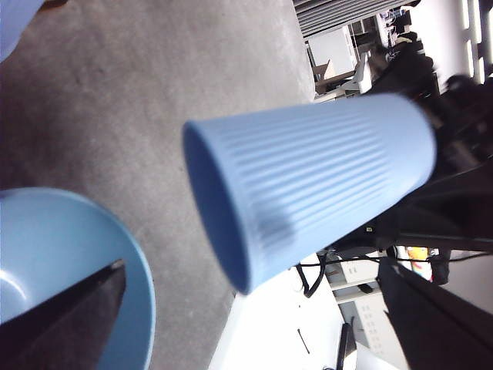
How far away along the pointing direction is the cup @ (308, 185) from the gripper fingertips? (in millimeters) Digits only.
11
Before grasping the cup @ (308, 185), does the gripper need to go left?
no
